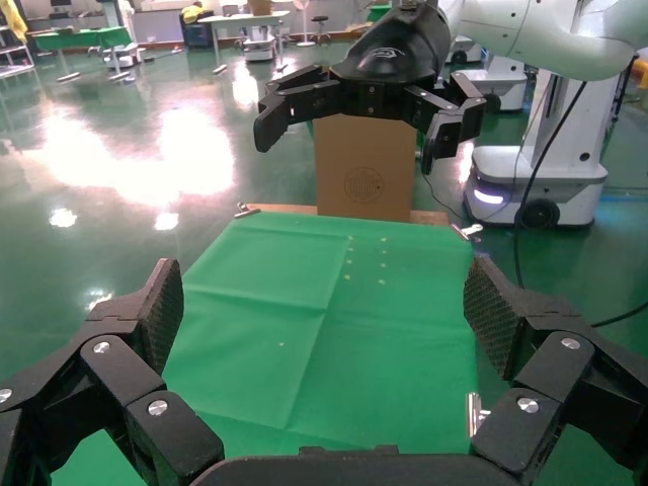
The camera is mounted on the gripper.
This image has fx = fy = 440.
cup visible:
False
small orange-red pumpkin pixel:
Not in frame
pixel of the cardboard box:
(365,167)
